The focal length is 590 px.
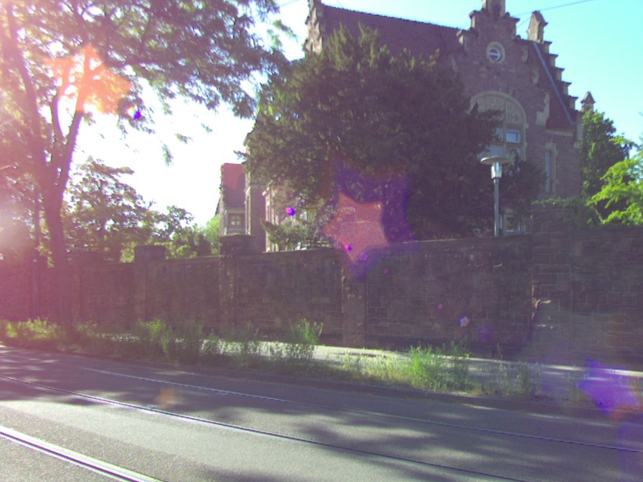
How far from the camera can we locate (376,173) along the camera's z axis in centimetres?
1789

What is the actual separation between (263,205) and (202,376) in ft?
194

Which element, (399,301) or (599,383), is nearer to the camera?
(599,383)

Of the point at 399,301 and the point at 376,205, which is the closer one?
the point at 399,301

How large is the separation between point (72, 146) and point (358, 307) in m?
8.24

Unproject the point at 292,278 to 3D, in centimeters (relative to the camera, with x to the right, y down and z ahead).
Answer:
(-68, 92, 1510)

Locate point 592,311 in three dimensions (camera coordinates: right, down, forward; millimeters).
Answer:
(4567, 1138, 9466)

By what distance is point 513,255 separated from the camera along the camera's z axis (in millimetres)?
10541

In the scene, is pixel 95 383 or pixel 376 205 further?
pixel 376 205

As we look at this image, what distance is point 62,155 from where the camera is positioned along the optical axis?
52.3 ft

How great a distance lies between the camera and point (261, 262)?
52.6ft

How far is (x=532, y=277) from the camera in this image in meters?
10.3

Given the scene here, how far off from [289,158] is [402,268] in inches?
303

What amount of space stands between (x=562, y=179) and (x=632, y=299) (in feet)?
96.5

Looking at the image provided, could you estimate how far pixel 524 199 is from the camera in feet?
62.6

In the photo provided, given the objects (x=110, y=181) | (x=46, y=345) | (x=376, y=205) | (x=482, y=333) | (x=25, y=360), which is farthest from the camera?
(x=110, y=181)

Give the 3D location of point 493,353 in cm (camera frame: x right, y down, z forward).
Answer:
(321, 204, 1068)

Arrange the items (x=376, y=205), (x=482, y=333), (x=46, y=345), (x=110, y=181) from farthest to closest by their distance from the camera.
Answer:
1. (x=110, y=181)
2. (x=376, y=205)
3. (x=46, y=345)
4. (x=482, y=333)

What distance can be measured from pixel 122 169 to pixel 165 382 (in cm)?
3960

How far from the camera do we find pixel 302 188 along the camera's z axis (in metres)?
20.0

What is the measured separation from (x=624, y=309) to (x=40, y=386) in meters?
9.77

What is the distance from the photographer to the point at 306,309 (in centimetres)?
1457

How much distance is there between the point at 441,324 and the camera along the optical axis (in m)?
11.7
